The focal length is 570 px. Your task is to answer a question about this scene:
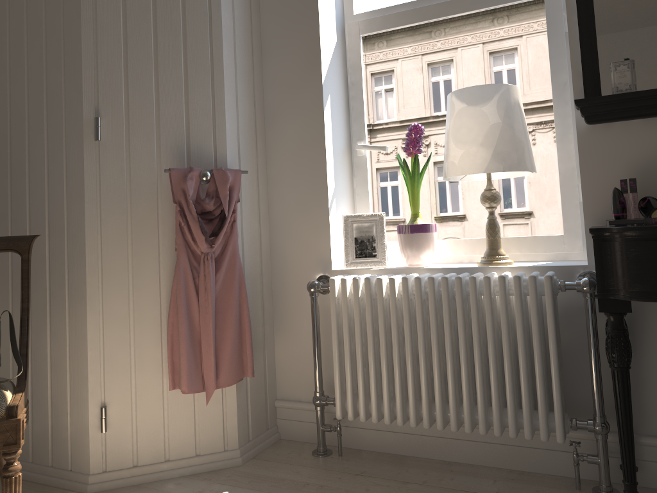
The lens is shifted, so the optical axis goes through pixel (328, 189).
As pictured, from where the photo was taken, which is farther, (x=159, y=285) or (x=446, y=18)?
(x=446, y=18)

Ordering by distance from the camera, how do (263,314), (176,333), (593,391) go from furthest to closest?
(263,314), (176,333), (593,391)

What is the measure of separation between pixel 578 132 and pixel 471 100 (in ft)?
1.23

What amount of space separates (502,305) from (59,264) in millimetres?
1570

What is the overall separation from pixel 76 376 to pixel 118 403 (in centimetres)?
18

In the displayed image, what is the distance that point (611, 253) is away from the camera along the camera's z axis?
5.05 feet

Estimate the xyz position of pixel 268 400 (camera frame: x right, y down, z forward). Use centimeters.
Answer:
(-25, 87, 233)

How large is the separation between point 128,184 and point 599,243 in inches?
62.4

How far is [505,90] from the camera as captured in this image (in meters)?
2.02

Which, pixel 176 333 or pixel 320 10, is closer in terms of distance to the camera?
pixel 176 333

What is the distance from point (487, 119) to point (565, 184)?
1.44ft

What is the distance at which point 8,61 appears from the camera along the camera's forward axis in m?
2.26

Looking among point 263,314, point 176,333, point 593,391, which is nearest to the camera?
point 593,391

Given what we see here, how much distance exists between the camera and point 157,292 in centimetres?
208

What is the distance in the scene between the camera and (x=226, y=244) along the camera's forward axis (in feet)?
7.12

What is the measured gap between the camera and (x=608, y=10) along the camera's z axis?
1.89 m

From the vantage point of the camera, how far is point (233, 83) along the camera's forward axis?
2.29 m

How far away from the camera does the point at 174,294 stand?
204cm

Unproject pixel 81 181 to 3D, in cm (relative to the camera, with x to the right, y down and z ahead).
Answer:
(-89, -3, 204)

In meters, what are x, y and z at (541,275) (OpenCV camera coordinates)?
(0.73, 0.30, 1.95)

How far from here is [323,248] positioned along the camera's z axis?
7.62ft

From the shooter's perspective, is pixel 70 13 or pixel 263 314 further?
pixel 263 314

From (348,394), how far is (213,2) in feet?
5.21
